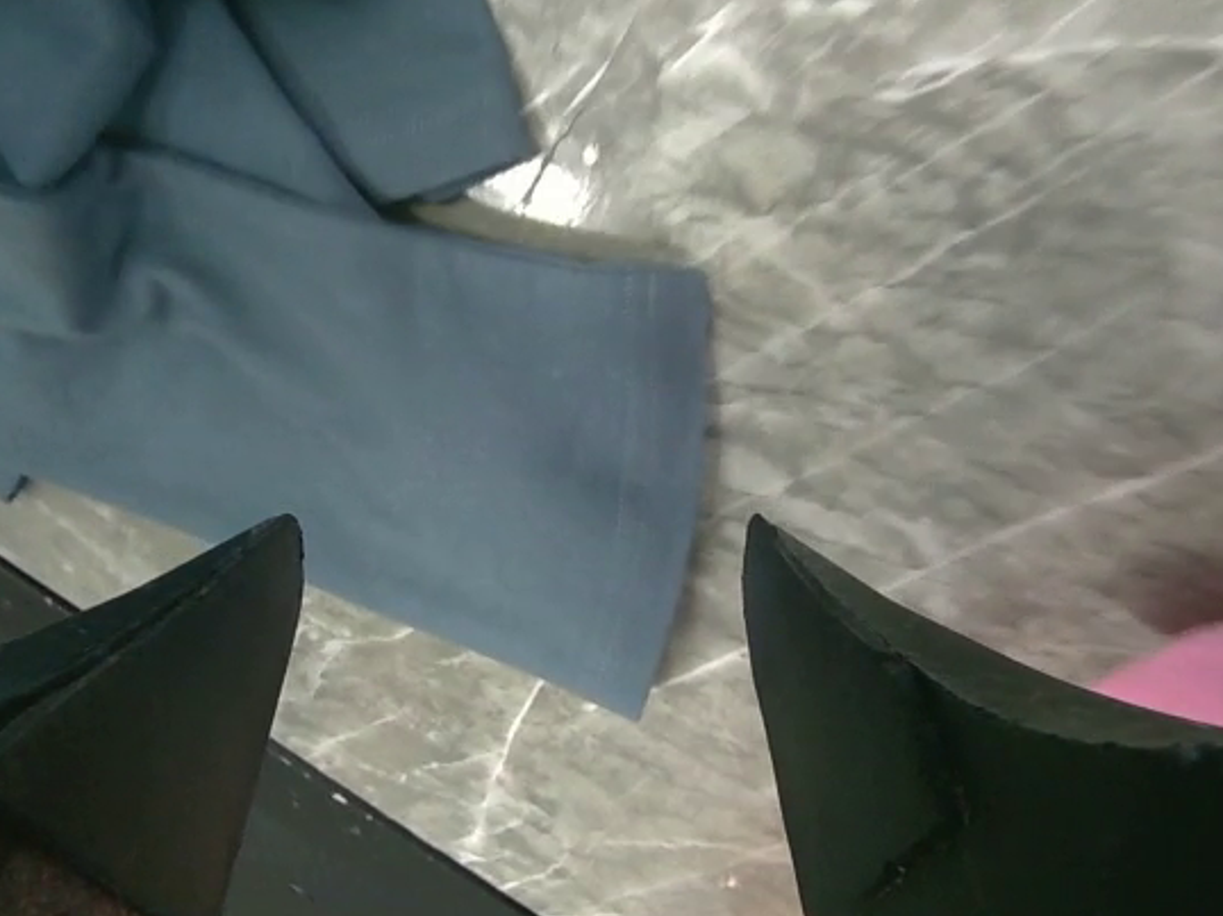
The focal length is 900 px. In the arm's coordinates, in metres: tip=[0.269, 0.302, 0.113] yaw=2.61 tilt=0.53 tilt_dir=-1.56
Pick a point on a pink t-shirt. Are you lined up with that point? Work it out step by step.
Pink t-shirt: pixel (1201, 678)
Going straight down, the gripper lands at: (641, 352)
Gap right in the image: about 0.130 m
Gap up in the image: about -0.047 m
Image right, in the arm's axes = (cos(yaw), sin(yaw)) = (cos(2.61), sin(2.61)) = (-0.862, 0.507)
Image up, in the arm's axes = (-sin(yaw), cos(yaw)) = (-0.507, -0.862)
Move = gap right * image right + gap up * image up = 0.130 * (-0.862, 0.507) + (-0.047) * (-0.507, -0.862) = (-0.088, 0.106) m
New position = tip + move = (0.269, 0.302) + (-0.088, 0.106) = (0.181, 0.408) m
Distance to move = sqrt((-0.088)^2 + 0.106^2) = 0.138 m
Lined up (within 0.02 m)? 0.138 >= 0.02, so no
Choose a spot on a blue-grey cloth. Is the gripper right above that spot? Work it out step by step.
Blue-grey cloth: pixel (114, 121)
Going straight down, the gripper lands at: (641, 352)
Gap right in the image: about -0.132 m
Gap up in the image: about 0.057 m
Image right, in the arm's axes = (cos(yaw), sin(yaw)) = (cos(2.61), sin(2.61)) = (-0.862, 0.507)
Image up, in the arm's axes = (-sin(yaw), cos(yaw)) = (-0.507, -0.862)
Move = gap right * image right + gap up * image up = -0.132 * (-0.862, 0.507) + 0.057 * (-0.507, -0.862) = (0.085, -0.116) m
New position = tip + move = (0.269, 0.302) + (0.085, -0.116) = (0.354, 0.186) m
Distance to move = sqrt(0.085^2 + (-0.116)^2) = 0.144 m
Lined up (within 0.02 m)? 0.144 >= 0.02, so no
